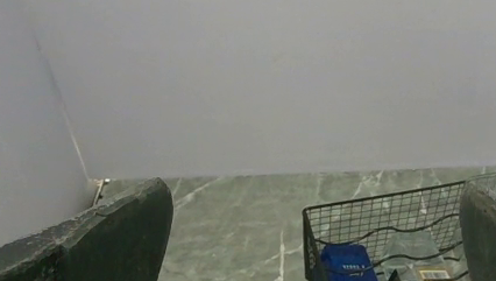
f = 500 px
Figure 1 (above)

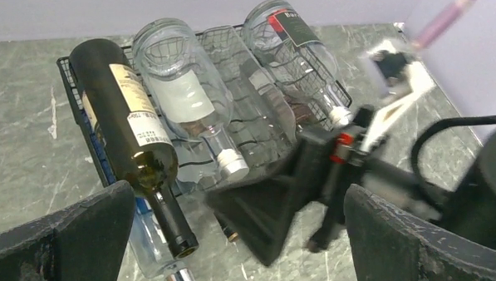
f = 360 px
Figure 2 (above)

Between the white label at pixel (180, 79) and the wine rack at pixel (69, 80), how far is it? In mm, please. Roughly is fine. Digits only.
141
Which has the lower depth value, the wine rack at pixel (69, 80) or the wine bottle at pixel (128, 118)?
wine bottle
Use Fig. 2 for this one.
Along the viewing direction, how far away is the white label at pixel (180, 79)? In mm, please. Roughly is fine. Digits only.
509
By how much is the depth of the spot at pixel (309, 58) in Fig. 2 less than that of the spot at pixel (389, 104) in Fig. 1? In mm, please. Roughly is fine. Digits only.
235
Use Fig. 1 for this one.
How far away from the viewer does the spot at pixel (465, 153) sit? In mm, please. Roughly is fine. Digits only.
802
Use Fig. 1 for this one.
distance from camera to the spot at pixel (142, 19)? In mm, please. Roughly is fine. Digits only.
687
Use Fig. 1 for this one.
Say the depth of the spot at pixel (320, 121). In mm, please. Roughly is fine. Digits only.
779
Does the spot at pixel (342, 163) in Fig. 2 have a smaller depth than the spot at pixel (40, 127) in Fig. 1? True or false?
true
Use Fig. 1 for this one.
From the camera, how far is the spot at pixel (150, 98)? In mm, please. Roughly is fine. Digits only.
772
